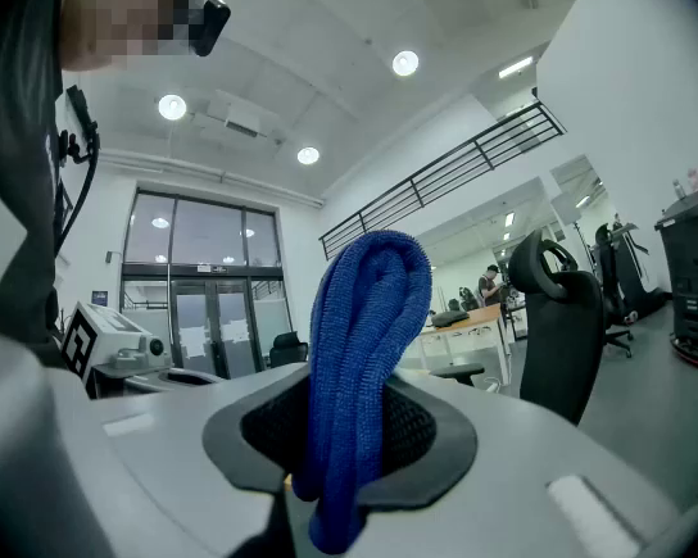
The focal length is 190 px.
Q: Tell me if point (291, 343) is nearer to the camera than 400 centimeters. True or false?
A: True.
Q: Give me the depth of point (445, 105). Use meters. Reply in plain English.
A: The depth of point (445, 105) is 3.131 meters.
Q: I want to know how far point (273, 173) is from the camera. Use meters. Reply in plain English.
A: Point (273, 173) appears at a camera distance of 4.694 meters.
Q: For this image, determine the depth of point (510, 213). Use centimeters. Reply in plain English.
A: From where the picture was taken, point (510, 213) is about 347.4 centimeters away.
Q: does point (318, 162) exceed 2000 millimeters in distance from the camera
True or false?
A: True.
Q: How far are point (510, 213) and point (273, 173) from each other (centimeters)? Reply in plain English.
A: The estimated distance from point (273, 173) to point (510, 213) is 602.2 centimeters.
